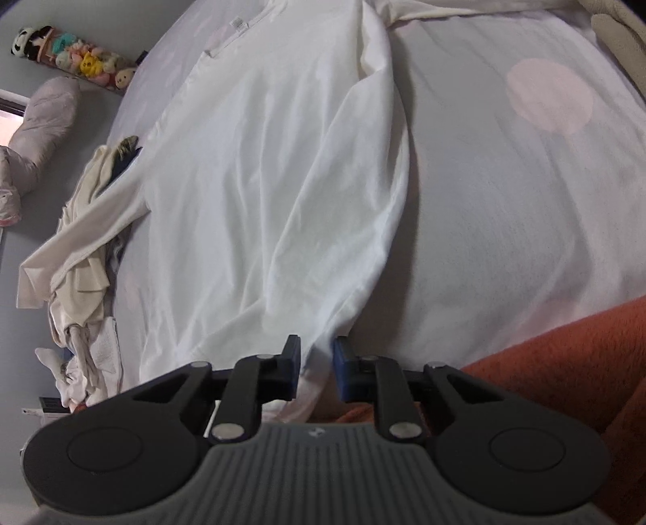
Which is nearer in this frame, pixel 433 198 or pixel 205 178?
pixel 433 198

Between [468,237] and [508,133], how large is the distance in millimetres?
81

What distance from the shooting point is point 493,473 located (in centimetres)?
4.0

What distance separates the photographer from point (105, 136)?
1483 millimetres

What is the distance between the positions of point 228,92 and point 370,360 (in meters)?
0.39

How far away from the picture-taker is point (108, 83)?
4.555 feet

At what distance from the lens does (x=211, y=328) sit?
265mm

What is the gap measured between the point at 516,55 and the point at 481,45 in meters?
0.03

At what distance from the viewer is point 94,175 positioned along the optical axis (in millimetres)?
526

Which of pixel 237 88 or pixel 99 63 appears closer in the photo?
pixel 237 88

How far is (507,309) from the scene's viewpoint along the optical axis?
5.71 inches

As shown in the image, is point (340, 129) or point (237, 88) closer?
point (340, 129)

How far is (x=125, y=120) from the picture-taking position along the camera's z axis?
665 mm

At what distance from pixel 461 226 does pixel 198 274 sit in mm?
249

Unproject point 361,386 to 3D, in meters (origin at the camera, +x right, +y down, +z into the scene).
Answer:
(0.014, 0.036, 0.091)

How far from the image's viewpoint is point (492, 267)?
0.500 ft

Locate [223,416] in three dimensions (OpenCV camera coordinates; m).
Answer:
(-0.022, 0.033, 0.063)

